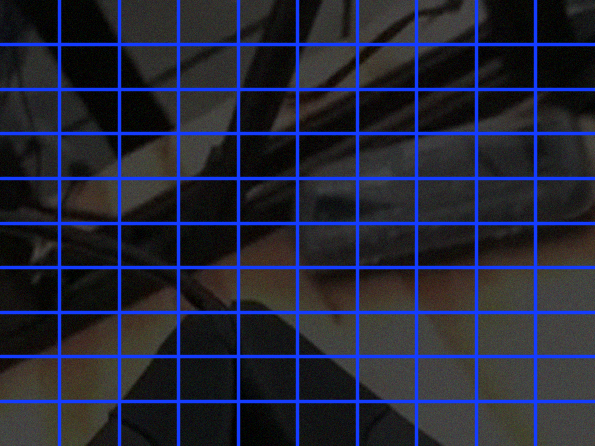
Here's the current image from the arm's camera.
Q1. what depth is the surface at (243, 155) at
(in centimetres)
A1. 50.3cm.

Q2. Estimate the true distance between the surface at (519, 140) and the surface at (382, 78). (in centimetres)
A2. 14.0cm.

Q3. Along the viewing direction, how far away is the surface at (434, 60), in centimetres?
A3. 56.6cm.

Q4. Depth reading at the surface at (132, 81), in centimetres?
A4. 91.6cm.

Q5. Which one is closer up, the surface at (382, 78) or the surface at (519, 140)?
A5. The surface at (519, 140).

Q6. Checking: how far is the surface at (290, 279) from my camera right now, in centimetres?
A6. 49.6cm.

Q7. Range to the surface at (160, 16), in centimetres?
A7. 269.2cm.

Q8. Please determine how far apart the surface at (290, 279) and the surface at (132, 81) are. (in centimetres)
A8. 49.5cm.

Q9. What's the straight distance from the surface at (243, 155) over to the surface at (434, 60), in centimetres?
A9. 15.1cm.

